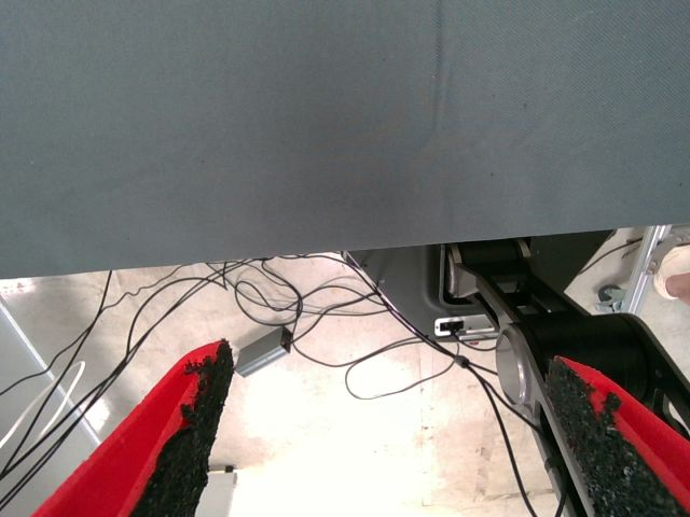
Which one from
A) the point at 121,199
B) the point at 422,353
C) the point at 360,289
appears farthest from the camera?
the point at 422,353

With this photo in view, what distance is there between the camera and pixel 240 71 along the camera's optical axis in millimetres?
200

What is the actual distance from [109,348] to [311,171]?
57.91 inches

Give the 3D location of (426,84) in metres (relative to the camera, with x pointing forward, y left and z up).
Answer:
(0.206, -0.037, 0.088)

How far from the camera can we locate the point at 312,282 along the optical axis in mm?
1319

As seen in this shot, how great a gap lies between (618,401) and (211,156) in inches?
8.21

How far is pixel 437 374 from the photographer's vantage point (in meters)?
1.565

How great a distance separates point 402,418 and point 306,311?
26.62 inches

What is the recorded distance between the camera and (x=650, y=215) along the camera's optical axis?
253 millimetres

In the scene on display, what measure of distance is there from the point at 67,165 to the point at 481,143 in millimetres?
222

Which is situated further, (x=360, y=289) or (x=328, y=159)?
(x=360, y=289)

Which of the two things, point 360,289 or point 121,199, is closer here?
point 121,199

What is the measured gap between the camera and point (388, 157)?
227 millimetres

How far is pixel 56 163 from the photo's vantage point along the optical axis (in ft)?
0.725

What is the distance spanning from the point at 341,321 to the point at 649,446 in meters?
1.357

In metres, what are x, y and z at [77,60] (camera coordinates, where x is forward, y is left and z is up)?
(0.195, 0.129, 0.095)

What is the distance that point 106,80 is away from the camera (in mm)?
200

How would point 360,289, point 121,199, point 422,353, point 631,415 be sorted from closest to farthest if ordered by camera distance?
point 631,415 < point 121,199 < point 360,289 < point 422,353

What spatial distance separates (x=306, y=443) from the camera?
179.5cm

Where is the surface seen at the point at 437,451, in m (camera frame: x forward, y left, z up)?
(1.846, -0.376, -0.838)

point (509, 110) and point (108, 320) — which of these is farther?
point (108, 320)

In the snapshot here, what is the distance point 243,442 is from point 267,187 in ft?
5.933

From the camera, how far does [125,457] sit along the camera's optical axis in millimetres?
62
